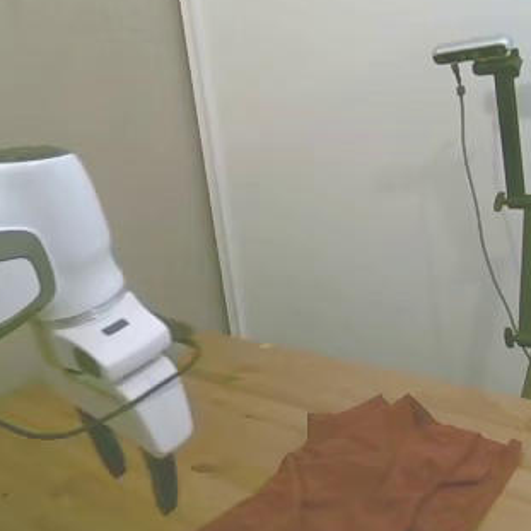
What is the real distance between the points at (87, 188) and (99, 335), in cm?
11.4
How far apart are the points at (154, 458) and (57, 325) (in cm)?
14.4
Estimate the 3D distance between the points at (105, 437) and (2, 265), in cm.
26.1
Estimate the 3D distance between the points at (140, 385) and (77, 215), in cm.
13.7
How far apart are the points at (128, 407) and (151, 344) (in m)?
0.066
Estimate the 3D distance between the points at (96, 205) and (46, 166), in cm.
4.9
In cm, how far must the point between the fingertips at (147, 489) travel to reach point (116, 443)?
5.4
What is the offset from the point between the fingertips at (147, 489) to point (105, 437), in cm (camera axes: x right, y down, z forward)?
-4.2, -4.8, 0.4
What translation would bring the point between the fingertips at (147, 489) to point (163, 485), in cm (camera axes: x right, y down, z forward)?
2.4, -2.5, -6.0
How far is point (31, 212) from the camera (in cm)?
48.5
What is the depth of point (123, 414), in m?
0.559
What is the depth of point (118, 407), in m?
0.561
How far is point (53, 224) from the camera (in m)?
0.494
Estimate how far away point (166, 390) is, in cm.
52.1
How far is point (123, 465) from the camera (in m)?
0.673
